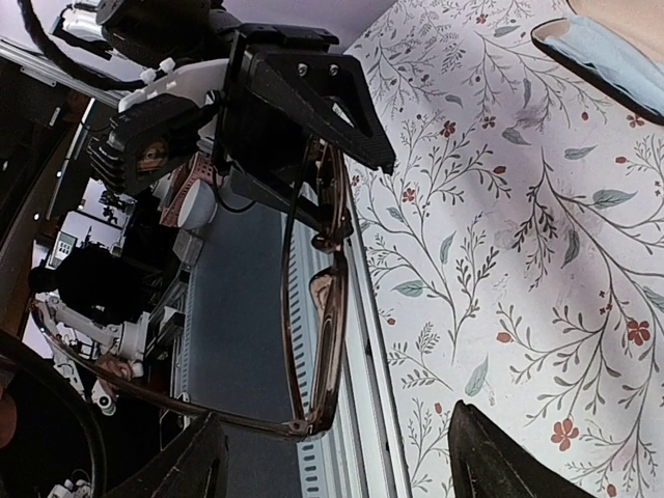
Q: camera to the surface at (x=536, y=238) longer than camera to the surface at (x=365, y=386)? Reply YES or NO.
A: NO
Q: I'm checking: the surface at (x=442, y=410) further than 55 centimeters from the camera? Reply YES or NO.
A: NO
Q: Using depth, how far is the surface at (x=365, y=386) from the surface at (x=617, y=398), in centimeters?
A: approximately 20.2 centimeters
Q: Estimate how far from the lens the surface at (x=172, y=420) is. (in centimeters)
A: approximately 57.7 centimeters
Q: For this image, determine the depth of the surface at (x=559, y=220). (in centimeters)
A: approximately 20.9 centimeters
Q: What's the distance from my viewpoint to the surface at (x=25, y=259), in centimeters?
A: approximately 253.2 centimeters
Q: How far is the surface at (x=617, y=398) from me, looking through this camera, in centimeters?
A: approximately 14.2 centimeters
